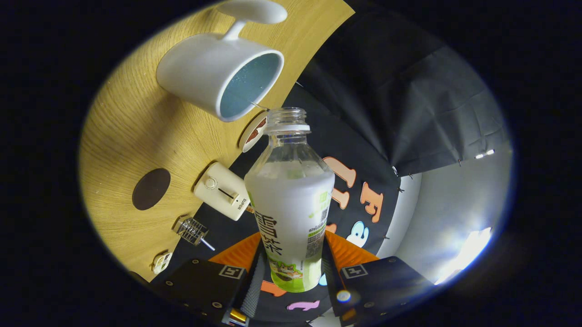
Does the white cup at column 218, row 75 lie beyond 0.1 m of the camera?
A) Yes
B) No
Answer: B
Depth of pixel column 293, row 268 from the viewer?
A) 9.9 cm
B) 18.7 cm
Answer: A
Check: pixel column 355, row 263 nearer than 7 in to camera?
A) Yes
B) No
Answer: A
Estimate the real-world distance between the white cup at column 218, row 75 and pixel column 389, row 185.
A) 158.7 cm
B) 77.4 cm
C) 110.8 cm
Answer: A
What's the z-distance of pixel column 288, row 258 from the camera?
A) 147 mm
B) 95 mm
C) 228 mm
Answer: B
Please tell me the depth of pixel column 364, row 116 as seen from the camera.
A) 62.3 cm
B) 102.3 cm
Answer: B
